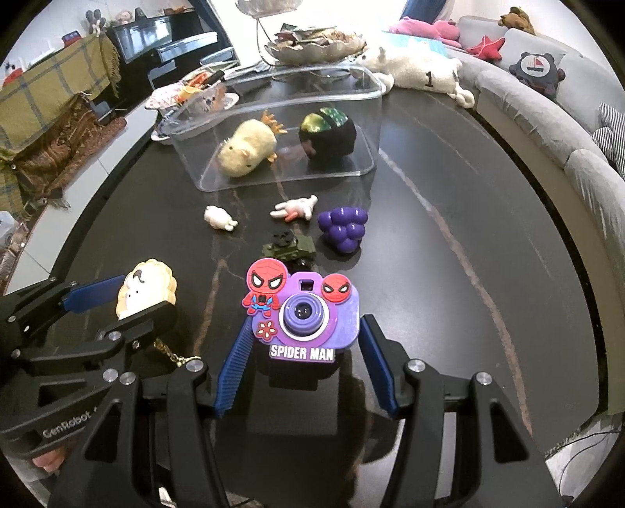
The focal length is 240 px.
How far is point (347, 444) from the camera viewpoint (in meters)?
0.114

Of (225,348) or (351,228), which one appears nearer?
(225,348)

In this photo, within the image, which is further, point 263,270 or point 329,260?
point 329,260

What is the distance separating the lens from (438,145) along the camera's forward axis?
0.274 meters

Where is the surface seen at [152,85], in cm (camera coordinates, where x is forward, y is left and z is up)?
(113.7, 110.7, 122.3)

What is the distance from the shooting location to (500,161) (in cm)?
24.7

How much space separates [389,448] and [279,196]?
24.2 centimetres

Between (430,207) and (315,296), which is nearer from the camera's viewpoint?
(315,296)

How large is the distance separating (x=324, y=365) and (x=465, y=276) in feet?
0.434

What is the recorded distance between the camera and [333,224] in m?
0.177

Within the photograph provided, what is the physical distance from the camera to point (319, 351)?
10.5 cm

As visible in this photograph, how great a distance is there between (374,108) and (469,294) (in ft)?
0.593

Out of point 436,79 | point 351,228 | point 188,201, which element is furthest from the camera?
point 436,79

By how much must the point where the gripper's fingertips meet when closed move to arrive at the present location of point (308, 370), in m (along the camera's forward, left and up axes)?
(0.017, -0.001, -0.040)

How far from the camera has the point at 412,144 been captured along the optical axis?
0.277 meters

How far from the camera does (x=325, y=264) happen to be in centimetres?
19.1

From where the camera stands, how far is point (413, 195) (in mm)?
223

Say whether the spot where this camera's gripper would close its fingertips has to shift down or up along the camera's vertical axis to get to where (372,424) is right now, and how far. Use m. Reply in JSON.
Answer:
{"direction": "down", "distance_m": 0.070}

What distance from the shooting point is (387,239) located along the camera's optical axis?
7.74 inches

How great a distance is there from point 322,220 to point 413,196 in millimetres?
110

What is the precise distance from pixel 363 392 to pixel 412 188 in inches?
7.90

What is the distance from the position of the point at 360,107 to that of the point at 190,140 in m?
0.171

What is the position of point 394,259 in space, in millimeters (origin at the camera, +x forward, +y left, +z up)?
(184, -72, -4)

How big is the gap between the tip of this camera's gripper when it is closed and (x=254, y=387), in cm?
6.6

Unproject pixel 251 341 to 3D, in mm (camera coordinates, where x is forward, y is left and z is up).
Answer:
(115, 28, -44)

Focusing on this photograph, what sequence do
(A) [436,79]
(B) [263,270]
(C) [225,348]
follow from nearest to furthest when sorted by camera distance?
1. (C) [225,348]
2. (B) [263,270]
3. (A) [436,79]

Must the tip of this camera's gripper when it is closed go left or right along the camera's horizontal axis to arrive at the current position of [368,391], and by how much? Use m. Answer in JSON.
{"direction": "right", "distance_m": 0.039}
